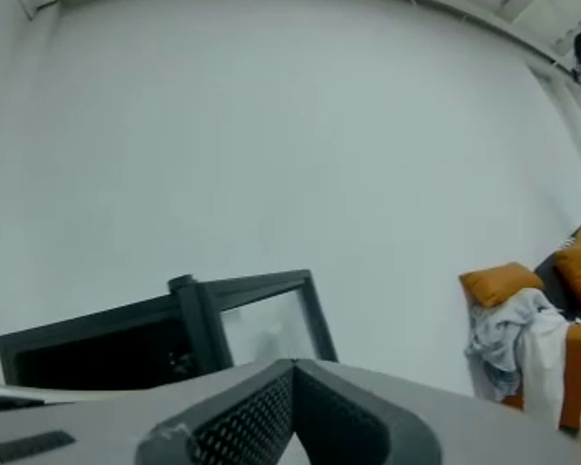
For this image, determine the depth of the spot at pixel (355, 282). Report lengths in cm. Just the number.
76.1
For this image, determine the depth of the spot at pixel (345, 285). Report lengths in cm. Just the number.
75.2
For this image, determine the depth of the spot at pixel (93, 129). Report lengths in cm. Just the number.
71.0
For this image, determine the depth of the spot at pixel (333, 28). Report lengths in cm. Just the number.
109.3
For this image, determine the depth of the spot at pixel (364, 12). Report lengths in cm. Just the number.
122.3
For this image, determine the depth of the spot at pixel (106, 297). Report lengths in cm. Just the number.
59.8
